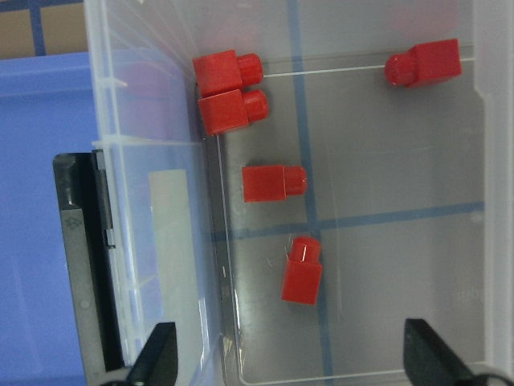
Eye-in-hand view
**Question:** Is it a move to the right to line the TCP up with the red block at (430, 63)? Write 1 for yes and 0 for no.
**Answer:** 1

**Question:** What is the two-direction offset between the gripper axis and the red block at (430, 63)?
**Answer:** right by 134 mm, then up by 150 mm

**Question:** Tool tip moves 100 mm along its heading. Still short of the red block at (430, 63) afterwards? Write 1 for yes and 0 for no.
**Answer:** 1

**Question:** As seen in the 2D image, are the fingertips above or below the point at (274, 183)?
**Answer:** below

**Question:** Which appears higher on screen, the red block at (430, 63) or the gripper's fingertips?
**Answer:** the red block at (430, 63)

